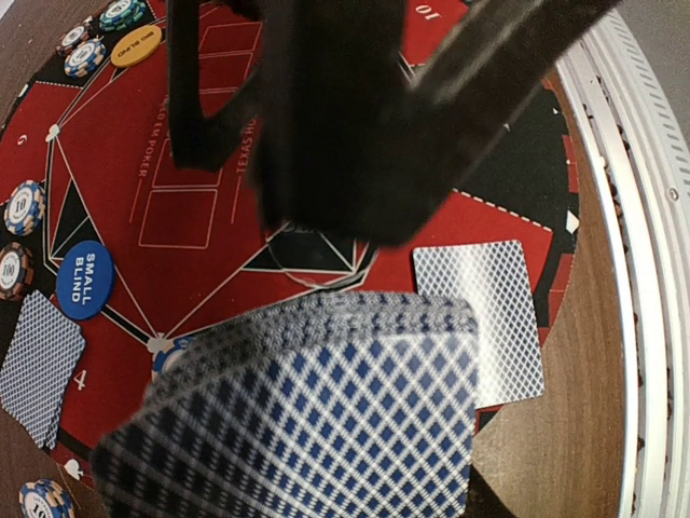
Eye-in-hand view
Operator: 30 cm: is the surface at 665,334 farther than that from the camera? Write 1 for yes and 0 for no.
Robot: 0
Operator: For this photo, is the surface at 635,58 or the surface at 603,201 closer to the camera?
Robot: the surface at 603,201
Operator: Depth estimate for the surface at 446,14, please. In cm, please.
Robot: 23.4 cm
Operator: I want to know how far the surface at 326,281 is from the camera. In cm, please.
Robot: 17.9 cm
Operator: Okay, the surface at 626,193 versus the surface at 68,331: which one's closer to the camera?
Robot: the surface at 68,331
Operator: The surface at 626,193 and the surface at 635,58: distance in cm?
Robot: 17.3 cm
